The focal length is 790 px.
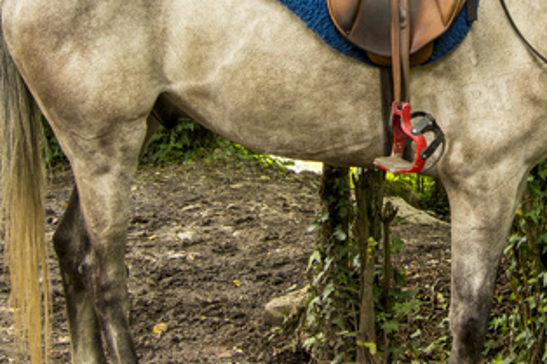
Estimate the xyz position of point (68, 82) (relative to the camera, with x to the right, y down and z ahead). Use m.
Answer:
(-0.67, -0.34, 2.78)

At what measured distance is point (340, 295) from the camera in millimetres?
3390

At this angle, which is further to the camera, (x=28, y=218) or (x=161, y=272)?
(x=161, y=272)

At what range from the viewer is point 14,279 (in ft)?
10.1

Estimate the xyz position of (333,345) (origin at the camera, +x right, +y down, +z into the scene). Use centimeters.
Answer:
(27, 70, 342)

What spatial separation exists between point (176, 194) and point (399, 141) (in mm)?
4407

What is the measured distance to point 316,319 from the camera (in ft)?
11.4

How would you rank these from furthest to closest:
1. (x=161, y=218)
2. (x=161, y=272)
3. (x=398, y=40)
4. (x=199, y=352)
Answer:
(x=161, y=218) > (x=161, y=272) > (x=199, y=352) > (x=398, y=40)

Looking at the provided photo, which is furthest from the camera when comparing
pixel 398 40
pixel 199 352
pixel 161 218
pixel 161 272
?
pixel 161 218

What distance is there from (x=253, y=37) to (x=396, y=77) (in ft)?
1.62

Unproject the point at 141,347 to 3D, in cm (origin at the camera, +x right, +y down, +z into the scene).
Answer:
(-61, 78, 399)

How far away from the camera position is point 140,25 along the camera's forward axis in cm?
272

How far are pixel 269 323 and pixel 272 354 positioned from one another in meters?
0.34

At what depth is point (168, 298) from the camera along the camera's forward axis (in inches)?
183

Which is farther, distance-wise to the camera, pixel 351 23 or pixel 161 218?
pixel 161 218

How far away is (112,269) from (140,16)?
0.90m

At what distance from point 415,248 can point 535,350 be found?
209cm

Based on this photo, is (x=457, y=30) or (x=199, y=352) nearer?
(x=457, y=30)

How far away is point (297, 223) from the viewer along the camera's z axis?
241 inches

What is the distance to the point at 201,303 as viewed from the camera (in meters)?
4.54

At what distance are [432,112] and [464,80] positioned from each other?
5.8 inches

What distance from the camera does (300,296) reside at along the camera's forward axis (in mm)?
3978

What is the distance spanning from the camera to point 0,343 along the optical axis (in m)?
3.94
